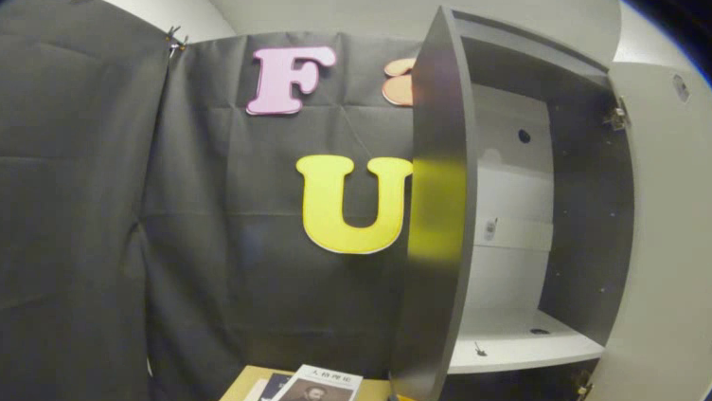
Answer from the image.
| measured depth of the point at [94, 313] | 20.9 inches |
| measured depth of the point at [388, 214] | 34.3 inches |
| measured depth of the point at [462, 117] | 14.9 inches |
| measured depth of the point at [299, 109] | 37.2 inches |
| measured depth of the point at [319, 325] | 32.5 inches |
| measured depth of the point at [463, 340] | 17.8 inches |
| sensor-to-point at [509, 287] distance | 26.2 inches |
